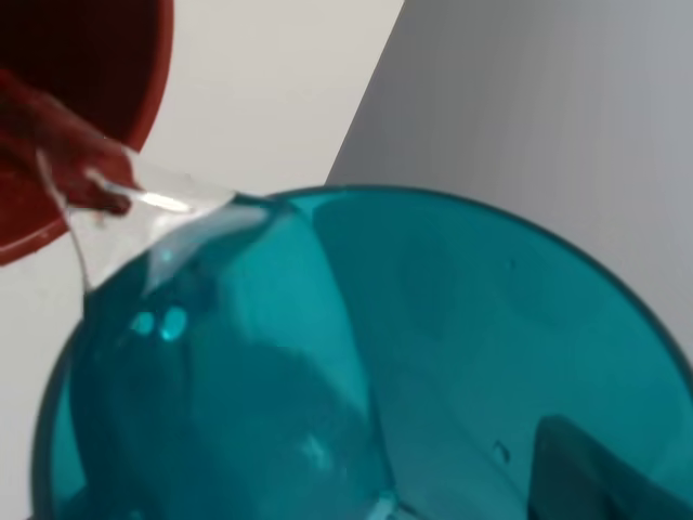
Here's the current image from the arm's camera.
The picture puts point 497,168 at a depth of 461 mm.
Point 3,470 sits 255 mm from the camera.
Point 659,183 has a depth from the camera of 428 mm.
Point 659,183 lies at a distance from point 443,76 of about 158 mm.
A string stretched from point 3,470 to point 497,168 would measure 345 mm.
